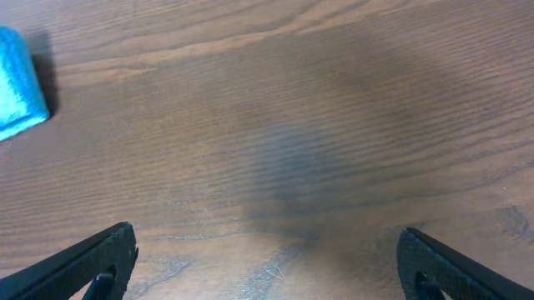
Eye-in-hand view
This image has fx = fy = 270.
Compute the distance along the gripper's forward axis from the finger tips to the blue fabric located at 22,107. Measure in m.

Approx. 0.165 m

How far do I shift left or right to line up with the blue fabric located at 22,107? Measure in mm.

Left by 222 mm

